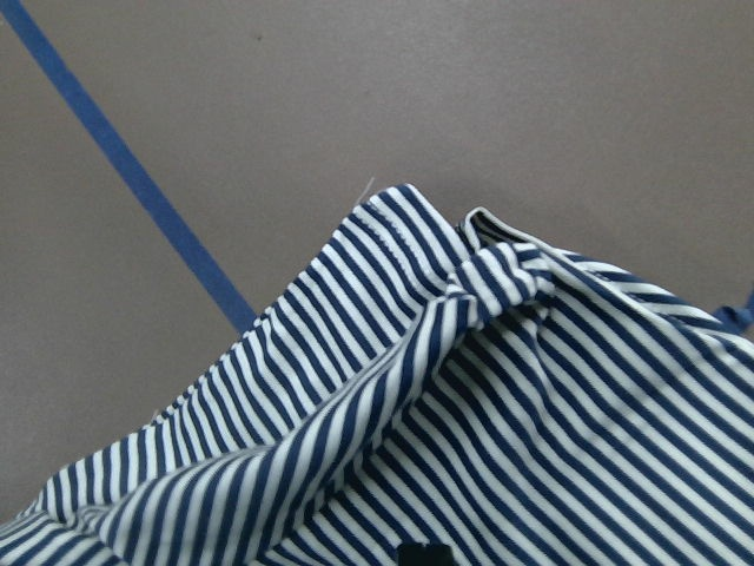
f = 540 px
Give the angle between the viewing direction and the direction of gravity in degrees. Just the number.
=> 14
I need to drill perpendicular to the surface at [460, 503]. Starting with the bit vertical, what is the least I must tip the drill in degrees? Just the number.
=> 6
